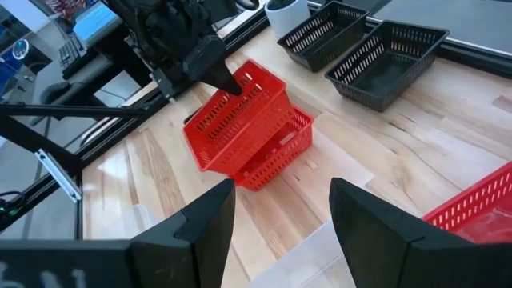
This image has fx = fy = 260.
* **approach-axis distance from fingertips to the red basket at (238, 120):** 32.4 centimeters.
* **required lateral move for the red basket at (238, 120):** Left.
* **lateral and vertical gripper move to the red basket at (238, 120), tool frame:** 4.5 centimeters to the left / 5.6 centimeters down.
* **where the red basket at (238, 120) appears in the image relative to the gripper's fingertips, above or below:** Above.
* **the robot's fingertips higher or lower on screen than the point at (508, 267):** Higher.
